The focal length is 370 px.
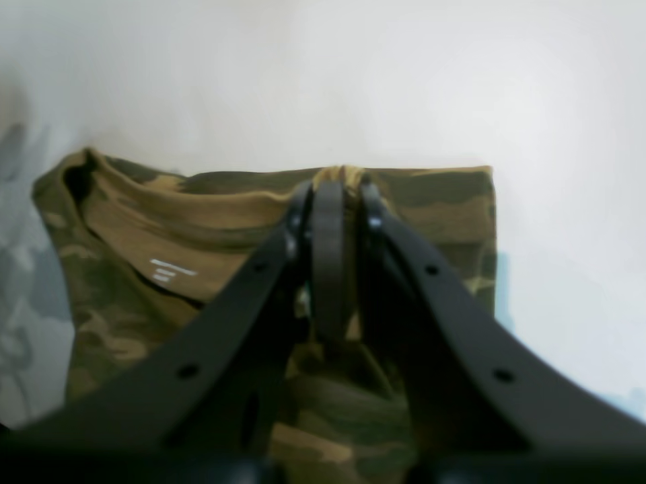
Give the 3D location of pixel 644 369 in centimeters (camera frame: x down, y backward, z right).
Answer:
(5.0, -13.7, 12.7)

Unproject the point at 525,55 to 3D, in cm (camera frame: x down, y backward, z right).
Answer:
(-7.4, -14.1, 8.0)

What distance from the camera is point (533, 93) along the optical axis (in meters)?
0.14

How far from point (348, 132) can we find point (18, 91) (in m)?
0.25

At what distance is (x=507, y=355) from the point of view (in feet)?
0.19

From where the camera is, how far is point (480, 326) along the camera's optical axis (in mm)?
66

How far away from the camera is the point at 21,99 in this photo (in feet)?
0.89

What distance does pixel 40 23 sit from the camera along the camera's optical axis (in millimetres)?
252

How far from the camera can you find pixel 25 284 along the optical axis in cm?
29.9

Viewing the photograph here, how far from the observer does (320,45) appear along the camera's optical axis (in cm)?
17.5

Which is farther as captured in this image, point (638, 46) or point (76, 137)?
point (76, 137)

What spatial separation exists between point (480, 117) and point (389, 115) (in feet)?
0.13

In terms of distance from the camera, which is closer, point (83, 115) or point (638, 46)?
point (638, 46)

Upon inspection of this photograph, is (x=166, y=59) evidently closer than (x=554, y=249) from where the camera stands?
No

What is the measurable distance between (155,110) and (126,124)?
0.03 metres

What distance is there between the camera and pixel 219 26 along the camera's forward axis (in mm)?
196

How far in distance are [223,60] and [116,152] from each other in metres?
0.10

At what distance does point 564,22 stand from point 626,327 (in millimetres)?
121

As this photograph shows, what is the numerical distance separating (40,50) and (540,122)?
1.011ft

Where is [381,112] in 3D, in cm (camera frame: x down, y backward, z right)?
(-5.9, -16.7, 2.7)

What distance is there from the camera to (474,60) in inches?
5.84
